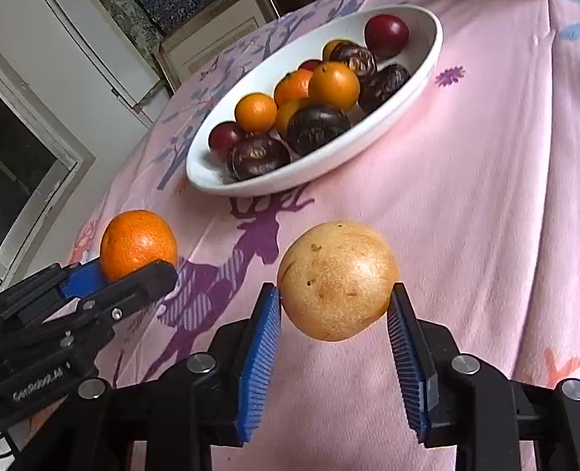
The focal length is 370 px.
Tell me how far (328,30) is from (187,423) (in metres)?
0.415

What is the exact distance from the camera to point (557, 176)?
0.146m

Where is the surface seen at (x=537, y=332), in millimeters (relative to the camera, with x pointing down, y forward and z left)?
(40, 117, -93)

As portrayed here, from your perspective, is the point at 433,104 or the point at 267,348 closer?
the point at 267,348

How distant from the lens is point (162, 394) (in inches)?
2.86

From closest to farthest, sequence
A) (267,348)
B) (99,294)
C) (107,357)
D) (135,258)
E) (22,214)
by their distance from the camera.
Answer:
(267,348), (99,294), (135,258), (107,357), (22,214)

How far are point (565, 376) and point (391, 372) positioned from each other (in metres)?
0.073

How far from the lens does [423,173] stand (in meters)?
0.207

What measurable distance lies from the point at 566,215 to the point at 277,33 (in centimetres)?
57.0

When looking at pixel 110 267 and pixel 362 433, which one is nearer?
pixel 362 433

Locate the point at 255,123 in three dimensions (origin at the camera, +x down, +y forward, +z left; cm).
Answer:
(-9.3, 30.2, 3.0)

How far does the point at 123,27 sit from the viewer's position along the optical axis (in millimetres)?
1384

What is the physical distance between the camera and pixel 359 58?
27.4 cm

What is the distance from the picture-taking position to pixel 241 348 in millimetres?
93

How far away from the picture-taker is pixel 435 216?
0.185 metres

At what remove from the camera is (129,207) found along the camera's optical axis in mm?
472

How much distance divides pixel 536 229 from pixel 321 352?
11.8cm

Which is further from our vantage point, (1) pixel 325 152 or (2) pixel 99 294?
(1) pixel 325 152

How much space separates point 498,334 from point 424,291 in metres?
0.044

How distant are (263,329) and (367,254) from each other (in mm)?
44

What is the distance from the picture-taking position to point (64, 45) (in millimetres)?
1187

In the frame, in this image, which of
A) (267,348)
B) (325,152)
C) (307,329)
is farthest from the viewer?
(325,152)

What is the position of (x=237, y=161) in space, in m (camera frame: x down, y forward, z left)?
(-0.053, 0.265, 0.039)
